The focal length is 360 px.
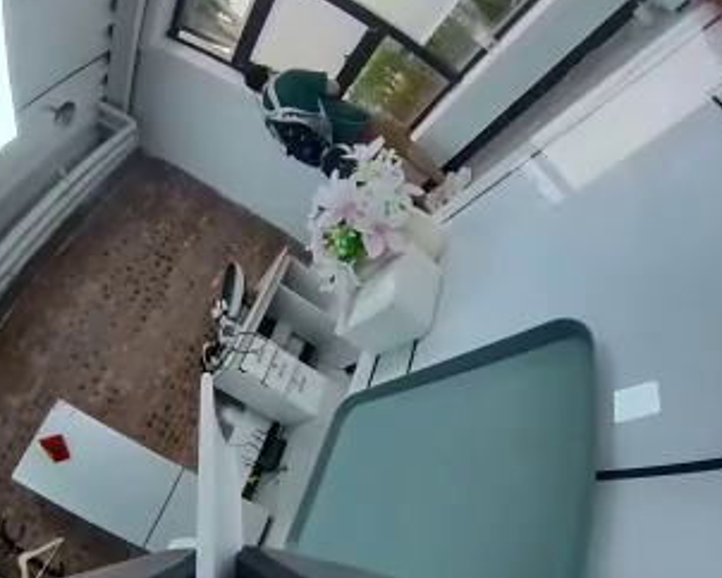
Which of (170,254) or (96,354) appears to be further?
(170,254)

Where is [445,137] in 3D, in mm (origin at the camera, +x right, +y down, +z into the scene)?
(660, -1127, 2832)

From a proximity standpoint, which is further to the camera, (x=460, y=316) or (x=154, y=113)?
(x=154, y=113)

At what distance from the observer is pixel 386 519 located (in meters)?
0.31

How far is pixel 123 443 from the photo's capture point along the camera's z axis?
1.54 meters

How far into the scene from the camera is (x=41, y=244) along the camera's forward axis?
2.23 meters

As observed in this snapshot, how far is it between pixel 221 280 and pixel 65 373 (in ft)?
5.10

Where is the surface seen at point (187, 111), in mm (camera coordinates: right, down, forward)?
(-1420, -1678, 2961)

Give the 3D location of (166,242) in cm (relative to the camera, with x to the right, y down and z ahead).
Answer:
(-167.8, -48.2, 293.7)

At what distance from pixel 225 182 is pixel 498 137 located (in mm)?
2407

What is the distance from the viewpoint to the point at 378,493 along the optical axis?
0.34 metres

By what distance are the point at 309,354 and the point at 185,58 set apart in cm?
275.2

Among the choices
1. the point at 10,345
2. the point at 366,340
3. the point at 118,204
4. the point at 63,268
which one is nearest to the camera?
the point at 366,340

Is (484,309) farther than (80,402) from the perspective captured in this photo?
No

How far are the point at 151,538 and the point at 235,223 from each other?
113.65 inches

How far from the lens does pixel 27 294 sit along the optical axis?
2.01 meters

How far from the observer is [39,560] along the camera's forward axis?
107.8cm

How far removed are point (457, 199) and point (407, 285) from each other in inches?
9.26

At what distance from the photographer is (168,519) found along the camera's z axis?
150.5 cm

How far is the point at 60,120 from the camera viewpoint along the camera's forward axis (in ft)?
5.81

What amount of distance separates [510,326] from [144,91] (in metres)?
3.71

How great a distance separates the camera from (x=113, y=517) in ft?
4.36

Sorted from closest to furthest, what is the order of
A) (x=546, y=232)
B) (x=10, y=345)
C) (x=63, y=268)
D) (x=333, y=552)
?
(x=333, y=552) → (x=546, y=232) → (x=10, y=345) → (x=63, y=268)
